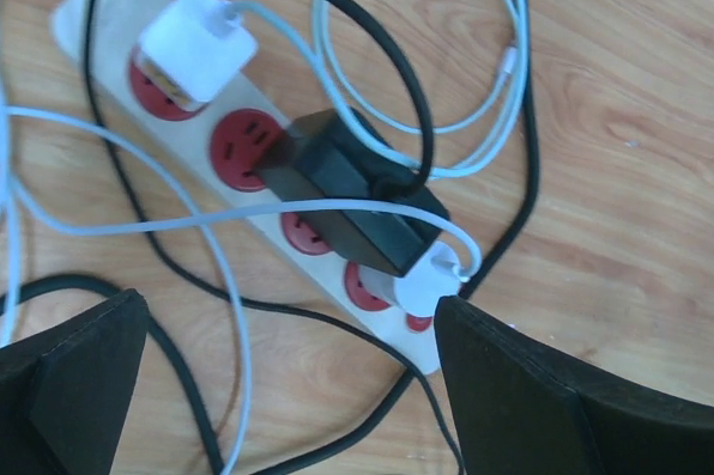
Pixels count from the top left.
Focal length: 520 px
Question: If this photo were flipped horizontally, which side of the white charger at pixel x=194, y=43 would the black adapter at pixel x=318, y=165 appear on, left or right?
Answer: Left

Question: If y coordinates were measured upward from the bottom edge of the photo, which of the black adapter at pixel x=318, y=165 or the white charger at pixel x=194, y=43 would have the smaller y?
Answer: The black adapter

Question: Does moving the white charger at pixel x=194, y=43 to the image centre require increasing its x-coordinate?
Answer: Yes

